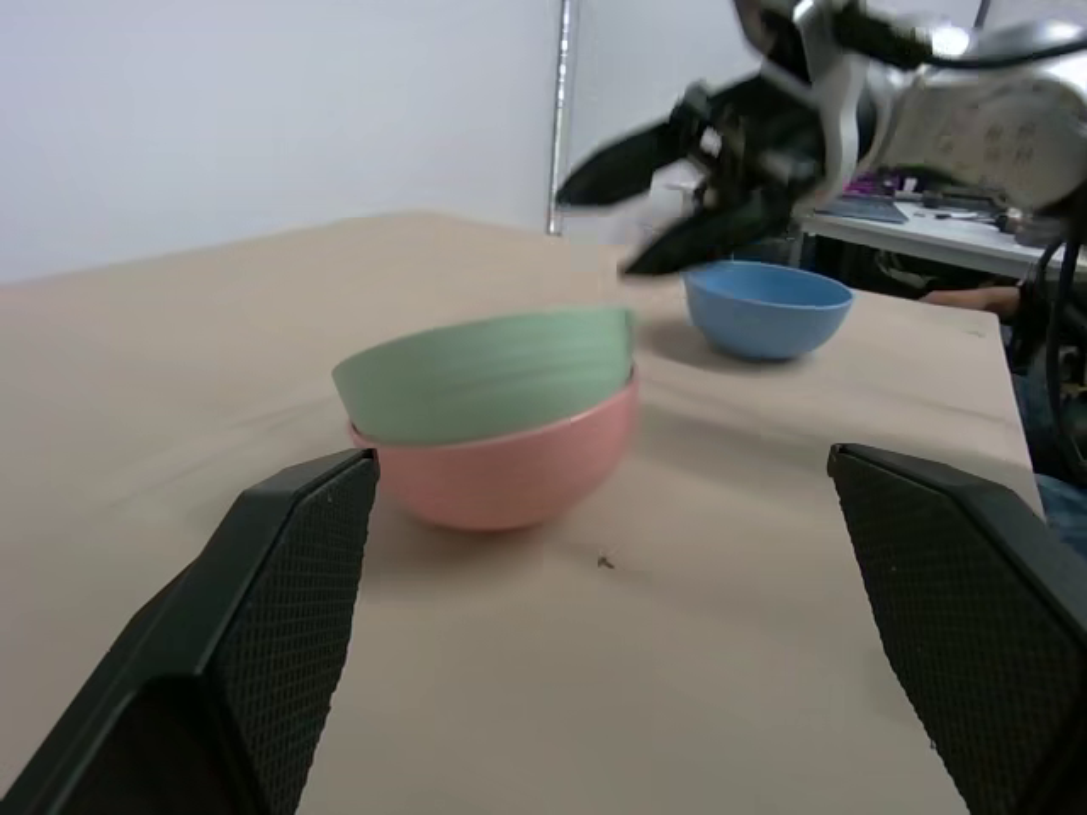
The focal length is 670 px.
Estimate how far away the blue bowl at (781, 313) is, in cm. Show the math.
True span ≈ 11.2 cm
Edges: (687, 304), (842, 320)
Span in pixels = sqrt((842 - 687)^2 + (320 - 304)^2) = 156 px
Distance from the camera = focal length * true span / span in pixels = 670 * 11.2 / 156 = 48.1 cm
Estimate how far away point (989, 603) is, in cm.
6.6
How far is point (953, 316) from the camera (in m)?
0.674
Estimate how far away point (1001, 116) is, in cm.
30.1
